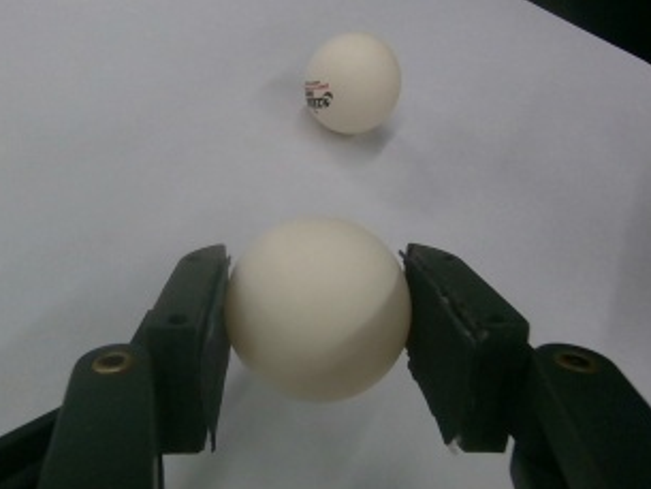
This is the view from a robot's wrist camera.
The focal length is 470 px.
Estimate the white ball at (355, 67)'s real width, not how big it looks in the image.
~3.7cm
